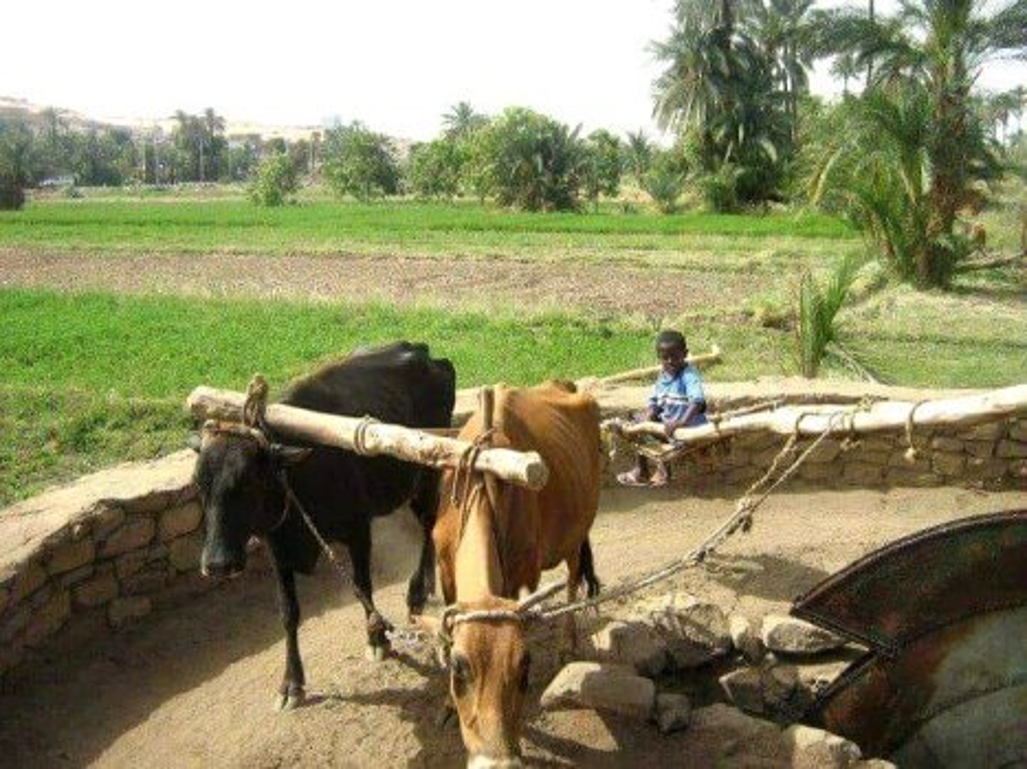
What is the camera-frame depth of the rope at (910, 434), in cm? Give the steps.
Edge pixels: (918, 400), (909, 462)
Actual size parallel to the image plane ~ 27.6 cm
Size in pixels = sqrt((918 - 909)**2 + (462 - 400)**2) = 63 px
Focal length ~ 940 px
Depth = focal length * actual size / size in pixels = 940 * 27.6 / 63 = 411.8 cm
